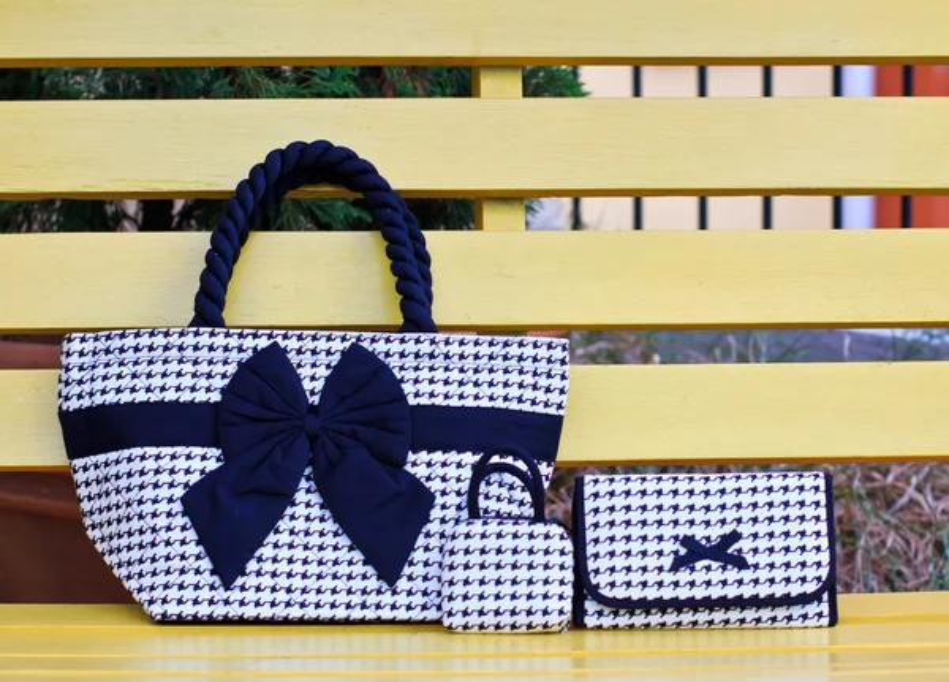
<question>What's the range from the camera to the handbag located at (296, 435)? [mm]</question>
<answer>Approx. 1104 mm.</answer>
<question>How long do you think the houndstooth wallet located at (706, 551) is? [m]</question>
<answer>Approx. 0.146 m.</answer>
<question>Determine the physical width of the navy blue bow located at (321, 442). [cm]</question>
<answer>Approx. 15.0 cm.</answer>
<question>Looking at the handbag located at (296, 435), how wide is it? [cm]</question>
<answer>Approx. 29.9 cm.</answer>
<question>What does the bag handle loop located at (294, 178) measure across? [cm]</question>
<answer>Approx. 13.3 cm.</answer>
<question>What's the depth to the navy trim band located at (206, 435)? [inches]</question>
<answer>Approx. 43.7 in.</answer>
